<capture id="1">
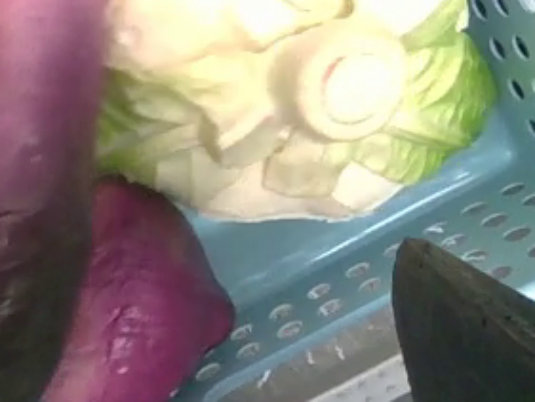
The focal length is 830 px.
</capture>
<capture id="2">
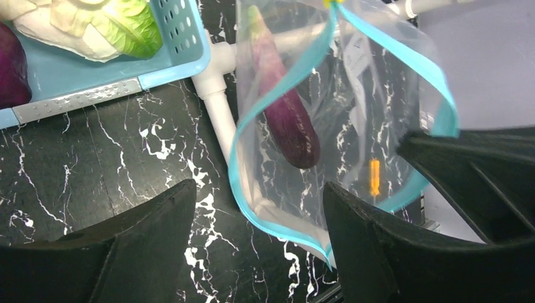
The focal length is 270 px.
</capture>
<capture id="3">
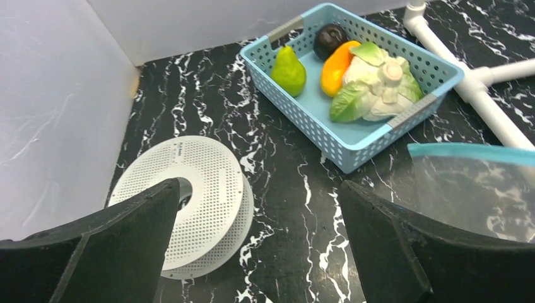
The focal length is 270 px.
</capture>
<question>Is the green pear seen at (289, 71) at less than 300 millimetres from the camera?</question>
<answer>nope</answer>
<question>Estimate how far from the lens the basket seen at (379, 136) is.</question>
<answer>about 339 millimetres</answer>
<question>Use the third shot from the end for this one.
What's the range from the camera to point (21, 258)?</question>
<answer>about 187 millimetres</answer>
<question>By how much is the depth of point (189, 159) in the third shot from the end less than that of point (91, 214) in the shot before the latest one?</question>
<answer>52 millimetres</answer>
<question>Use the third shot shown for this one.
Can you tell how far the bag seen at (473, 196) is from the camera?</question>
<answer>about 353 millimetres</answer>
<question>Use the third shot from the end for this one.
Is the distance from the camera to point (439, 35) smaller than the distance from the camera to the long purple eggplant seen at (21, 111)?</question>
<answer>nope</answer>
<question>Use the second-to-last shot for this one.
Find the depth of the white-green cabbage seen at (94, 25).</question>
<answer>about 207 millimetres</answer>
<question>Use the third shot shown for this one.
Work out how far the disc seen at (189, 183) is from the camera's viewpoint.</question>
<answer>about 385 millimetres</answer>
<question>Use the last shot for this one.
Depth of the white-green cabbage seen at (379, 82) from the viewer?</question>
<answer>about 397 millimetres</answer>
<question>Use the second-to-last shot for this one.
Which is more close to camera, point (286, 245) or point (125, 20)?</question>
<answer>point (125, 20)</answer>
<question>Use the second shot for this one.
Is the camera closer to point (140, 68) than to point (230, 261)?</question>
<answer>yep</answer>
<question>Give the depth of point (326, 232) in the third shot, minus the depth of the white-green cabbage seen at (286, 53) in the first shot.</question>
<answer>165 millimetres</answer>
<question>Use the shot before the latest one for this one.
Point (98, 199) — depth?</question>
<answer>about 277 millimetres</answer>
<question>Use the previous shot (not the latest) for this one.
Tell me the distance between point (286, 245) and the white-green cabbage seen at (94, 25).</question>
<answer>about 363 millimetres</answer>
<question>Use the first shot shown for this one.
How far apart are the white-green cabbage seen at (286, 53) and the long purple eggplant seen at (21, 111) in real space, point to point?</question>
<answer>about 67 millimetres</answer>
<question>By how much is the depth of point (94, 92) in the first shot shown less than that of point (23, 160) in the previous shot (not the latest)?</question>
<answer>37 millimetres</answer>
